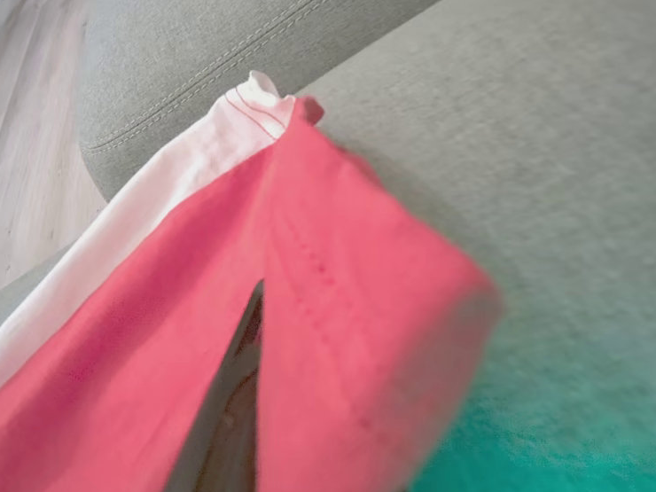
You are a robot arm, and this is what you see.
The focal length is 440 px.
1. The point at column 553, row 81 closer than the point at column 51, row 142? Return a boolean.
True
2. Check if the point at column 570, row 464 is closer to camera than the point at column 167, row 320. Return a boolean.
True
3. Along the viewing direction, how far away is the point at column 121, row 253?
About 0.132 m
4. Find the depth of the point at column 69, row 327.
About 0.117 m
